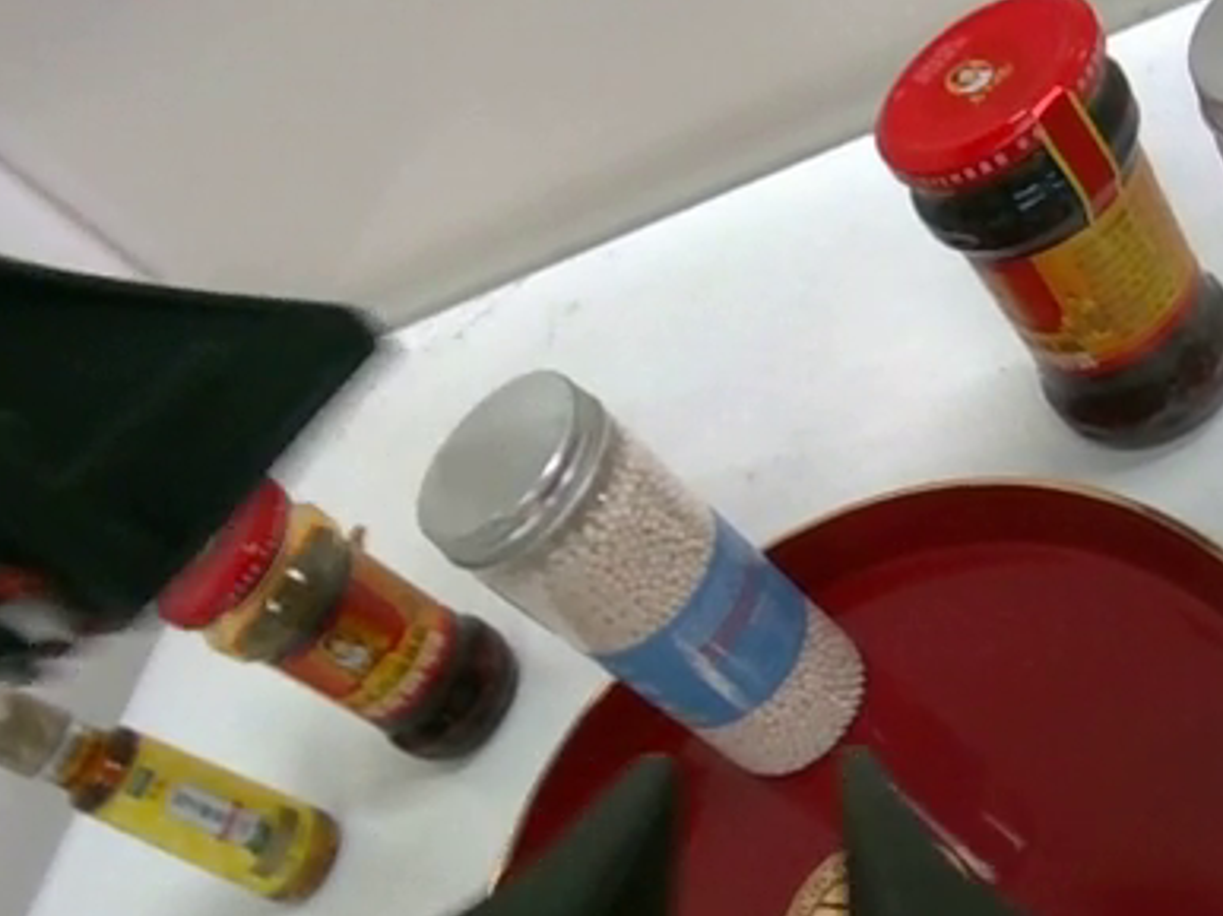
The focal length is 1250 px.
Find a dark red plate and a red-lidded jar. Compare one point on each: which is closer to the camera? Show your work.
Dark red plate: pixel (1097, 702), depth ≈ 37.1 cm
Red-lidded jar: pixel (1005, 128), depth ≈ 31.5 cm
Comparison: 31.5 < 37.1
Closer to the camera: red-lidded jar
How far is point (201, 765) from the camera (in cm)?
51.7
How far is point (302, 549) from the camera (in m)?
0.460
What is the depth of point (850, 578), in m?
0.451
